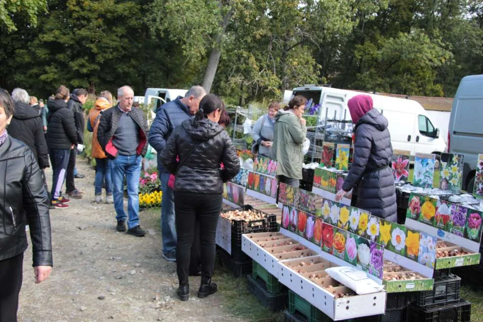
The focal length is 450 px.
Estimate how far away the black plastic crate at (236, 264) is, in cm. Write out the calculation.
Edge pixels: (216, 259), (252, 268)
True size: about 36.6 cm
Size in the image = sqrt((252 - 216)^2 + (268 - 259)^2) = 37 px
Depth = focal length * true size / size in the image = 450 * 36.6 / 37 = 445.1 cm
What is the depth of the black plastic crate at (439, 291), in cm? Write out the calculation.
Edge pixels: (417, 294), (460, 286)
True size: about 33.3 cm
Size in the image = sqrt((460 - 417)^2 + (294 - 286)^2) = 44 px
Depth = focal length * true size / size in the image = 450 * 33.3 / 44 = 340.6 cm
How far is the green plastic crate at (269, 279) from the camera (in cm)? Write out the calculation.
Edge pixels: (252, 262), (281, 290)
True size: about 34.7 cm
Size in the image = sqrt((281 - 252)^2 + (290 - 262)^2) = 40 px
Depth = focal length * true size / size in the image = 450 * 34.7 / 40 = 390.4 cm
